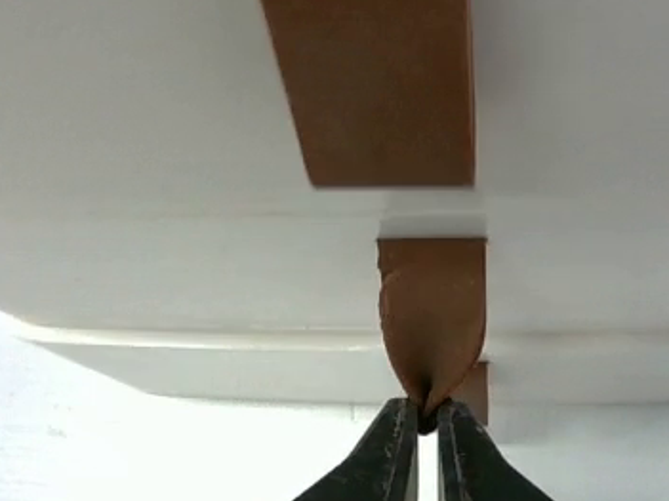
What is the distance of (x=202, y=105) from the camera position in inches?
3.85

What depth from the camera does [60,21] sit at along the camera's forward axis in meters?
0.088

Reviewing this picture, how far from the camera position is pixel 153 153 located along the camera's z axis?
11.0 centimetres

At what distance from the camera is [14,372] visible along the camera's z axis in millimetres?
294

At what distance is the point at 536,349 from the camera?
0.181m

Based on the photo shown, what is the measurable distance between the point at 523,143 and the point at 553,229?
2.6 cm

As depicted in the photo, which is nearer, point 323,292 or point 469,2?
point 469,2

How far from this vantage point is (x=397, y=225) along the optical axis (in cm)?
12.3

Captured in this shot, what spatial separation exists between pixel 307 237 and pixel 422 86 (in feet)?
0.186

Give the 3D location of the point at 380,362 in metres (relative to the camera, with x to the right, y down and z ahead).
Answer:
(0.012, 0.030, 0.199)

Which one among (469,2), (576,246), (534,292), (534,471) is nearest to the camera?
(469,2)

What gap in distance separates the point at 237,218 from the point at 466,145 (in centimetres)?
5.4

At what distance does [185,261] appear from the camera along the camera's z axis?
147 millimetres

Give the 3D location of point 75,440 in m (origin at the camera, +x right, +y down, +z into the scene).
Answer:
(-0.093, 0.069, 0.279)

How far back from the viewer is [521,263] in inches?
5.20

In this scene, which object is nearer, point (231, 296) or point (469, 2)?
point (469, 2)

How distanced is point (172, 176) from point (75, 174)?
0.015 metres

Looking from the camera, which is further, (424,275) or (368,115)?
(424,275)

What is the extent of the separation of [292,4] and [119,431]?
234mm

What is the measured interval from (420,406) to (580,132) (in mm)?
59

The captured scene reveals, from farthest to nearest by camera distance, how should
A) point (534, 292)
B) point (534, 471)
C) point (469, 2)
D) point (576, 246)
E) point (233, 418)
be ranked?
1. point (233, 418)
2. point (534, 471)
3. point (534, 292)
4. point (576, 246)
5. point (469, 2)

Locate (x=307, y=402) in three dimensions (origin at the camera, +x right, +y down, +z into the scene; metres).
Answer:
(-0.009, 0.054, 0.264)

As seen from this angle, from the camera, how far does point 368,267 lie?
141 millimetres
